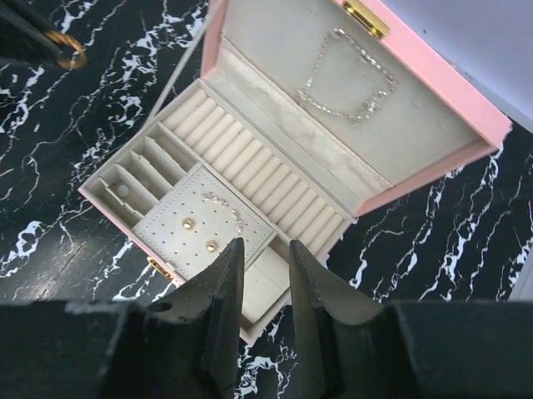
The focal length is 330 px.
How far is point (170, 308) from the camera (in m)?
0.07
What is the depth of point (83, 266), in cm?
38.0
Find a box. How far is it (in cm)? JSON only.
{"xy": [321, 112], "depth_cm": 30.1}
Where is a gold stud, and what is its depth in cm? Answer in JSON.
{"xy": [187, 224], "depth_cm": 32.8}
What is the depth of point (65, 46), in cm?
17.2
